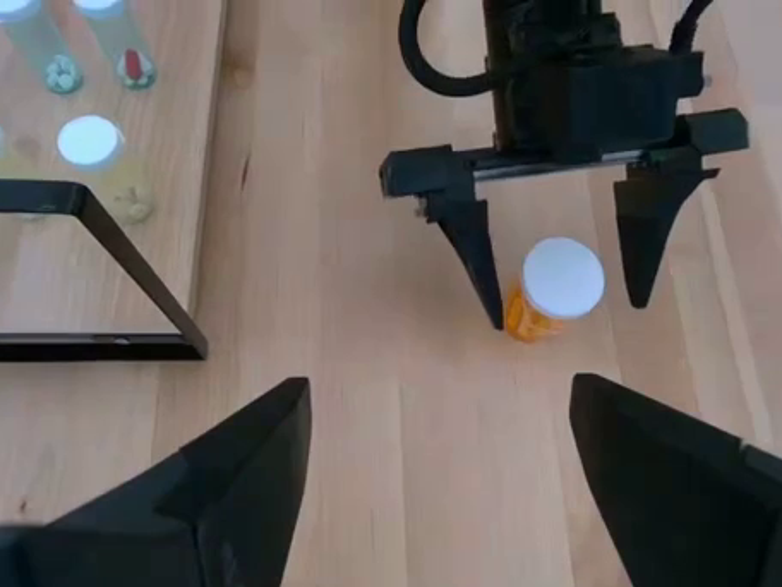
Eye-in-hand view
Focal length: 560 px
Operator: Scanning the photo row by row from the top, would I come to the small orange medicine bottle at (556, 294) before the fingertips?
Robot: yes
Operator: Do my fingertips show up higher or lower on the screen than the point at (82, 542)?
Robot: higher
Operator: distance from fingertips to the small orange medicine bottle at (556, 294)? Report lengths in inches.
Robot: ~8 in
